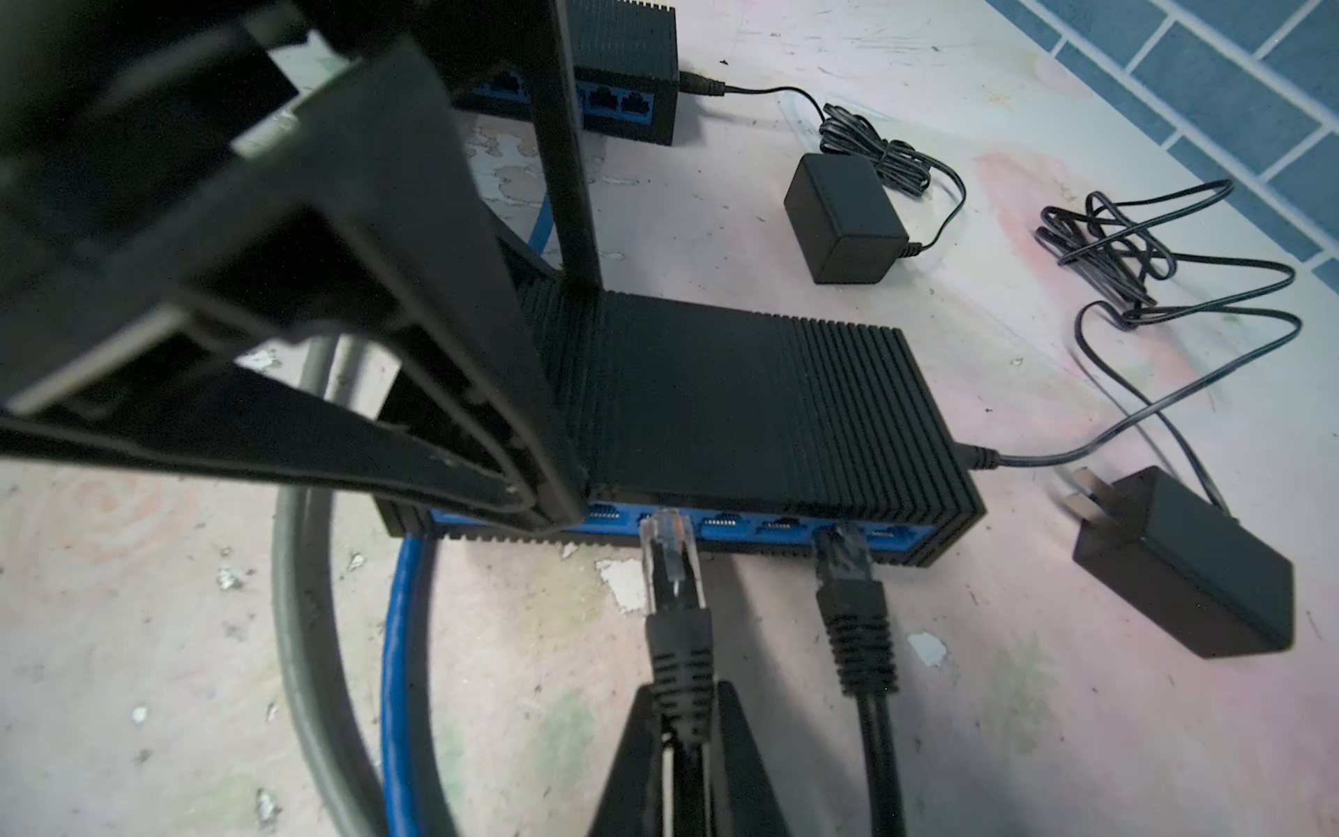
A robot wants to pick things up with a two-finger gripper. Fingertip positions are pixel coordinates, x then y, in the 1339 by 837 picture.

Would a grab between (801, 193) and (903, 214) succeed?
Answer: No

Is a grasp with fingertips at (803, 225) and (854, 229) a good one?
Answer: No

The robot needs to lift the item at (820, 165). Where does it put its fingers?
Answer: [[769, 222], [905, 269]]

